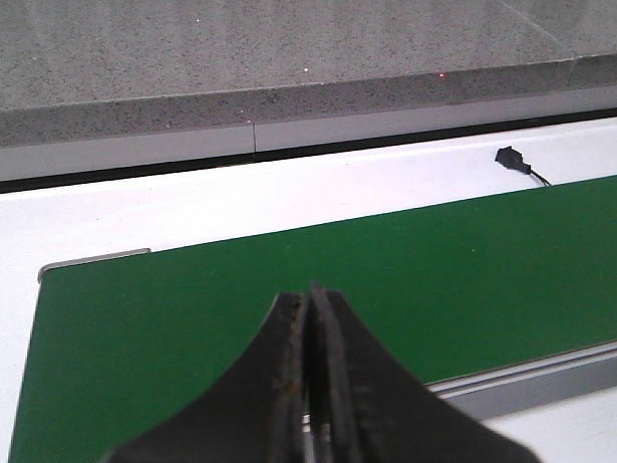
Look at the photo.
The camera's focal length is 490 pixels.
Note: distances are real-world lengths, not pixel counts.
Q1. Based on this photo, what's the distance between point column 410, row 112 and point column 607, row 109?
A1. My estimate is 11.3 inches.

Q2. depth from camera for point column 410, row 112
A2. Estimated at 22.8 inches.

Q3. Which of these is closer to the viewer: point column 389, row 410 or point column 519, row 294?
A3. Point column 389, row 410 is nearer.

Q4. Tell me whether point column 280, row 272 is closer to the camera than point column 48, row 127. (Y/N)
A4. Y

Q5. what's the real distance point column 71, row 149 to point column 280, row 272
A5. About 11.6 inches.

